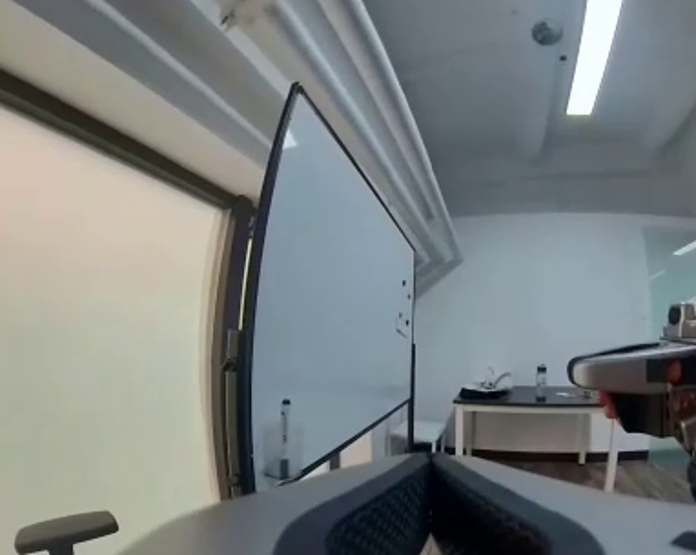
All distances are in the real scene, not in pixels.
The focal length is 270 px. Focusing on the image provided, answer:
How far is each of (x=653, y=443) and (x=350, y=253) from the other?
3062 mm

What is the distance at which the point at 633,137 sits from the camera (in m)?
1.757

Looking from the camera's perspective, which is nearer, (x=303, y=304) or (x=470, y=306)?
(x=303, y=304)

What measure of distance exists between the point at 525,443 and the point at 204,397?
2572mm

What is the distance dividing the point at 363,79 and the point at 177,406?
1425mm

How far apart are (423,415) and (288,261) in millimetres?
2375

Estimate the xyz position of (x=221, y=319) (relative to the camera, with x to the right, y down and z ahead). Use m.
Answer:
(-0.553, 0.168, 1.193)

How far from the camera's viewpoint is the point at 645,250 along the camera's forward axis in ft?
5.518

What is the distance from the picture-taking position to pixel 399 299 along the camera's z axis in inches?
52.80

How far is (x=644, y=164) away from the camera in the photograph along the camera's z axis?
183.0 cm

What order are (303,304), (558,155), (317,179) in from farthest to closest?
(558,155), (317,179), (303,304)

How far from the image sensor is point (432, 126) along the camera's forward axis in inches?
98.18

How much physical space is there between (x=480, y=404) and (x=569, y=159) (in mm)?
2728

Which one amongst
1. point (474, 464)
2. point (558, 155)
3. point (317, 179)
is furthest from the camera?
point (558, 155)

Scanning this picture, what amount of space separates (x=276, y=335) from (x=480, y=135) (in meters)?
2.836

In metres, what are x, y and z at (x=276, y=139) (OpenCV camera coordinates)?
(-0.160, -0.293, 0.584)

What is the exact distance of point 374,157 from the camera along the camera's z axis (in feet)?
4.267

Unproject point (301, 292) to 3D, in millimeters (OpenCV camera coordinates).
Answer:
(-105, 32, 636)

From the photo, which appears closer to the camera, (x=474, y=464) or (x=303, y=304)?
(x=474, y=464)

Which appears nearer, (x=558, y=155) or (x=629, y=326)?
(x=629, y=326)

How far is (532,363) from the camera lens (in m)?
1.997

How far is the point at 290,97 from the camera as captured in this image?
0.614 meters

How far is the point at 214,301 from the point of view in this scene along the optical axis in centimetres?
123.5
